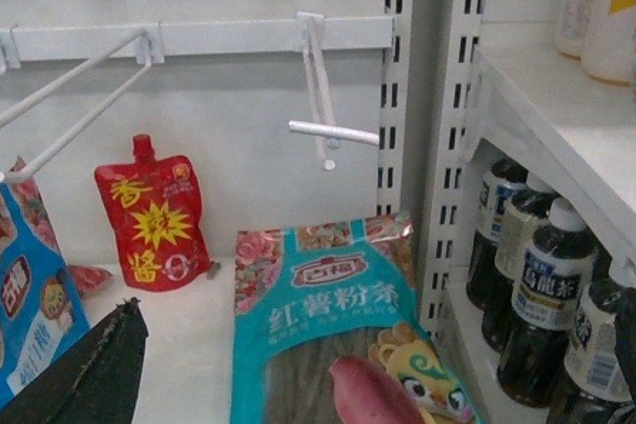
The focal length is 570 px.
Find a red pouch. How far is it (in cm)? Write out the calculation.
Pixel: (151, 197)
Edge pixels: (111, 224), (200, 199)
Size in pixels = √((200 − 111)² + (224 − 199)²) = 92 px
Physical size ≈ 9.4 cm
Depth = focal length × physical size / size in pixels = 570 × 9.4 / 92 = 58.2 cm
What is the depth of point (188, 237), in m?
0.61
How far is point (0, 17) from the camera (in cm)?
51.3
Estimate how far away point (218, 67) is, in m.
0.56
